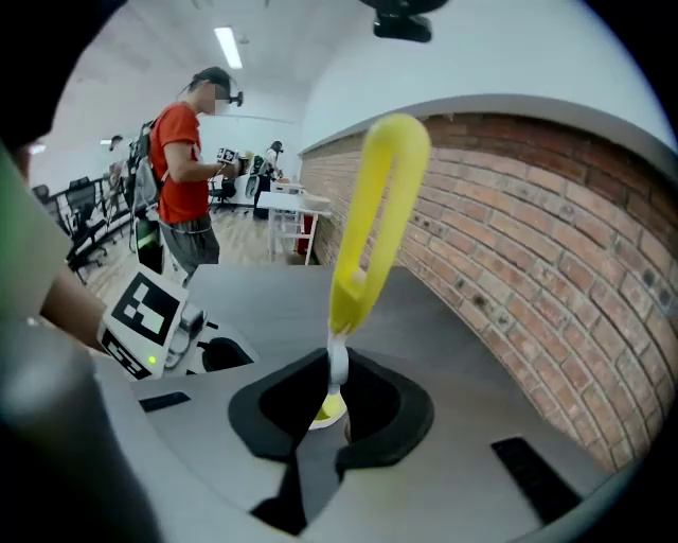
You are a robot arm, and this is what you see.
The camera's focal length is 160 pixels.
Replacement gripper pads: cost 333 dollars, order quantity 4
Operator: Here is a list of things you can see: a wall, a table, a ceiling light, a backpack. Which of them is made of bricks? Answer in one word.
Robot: Wall
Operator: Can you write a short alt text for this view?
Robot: A wrist-camera view of a gripper with a yellow-handled tool over a grey table, with a person in a red shirt standing in the room behind.
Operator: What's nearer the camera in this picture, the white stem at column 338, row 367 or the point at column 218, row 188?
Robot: The white stem at column 338, row 367.
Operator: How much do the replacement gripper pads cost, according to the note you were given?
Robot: 333 dollars
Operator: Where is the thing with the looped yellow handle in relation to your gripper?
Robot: It is between the two black fingers of your gripper.
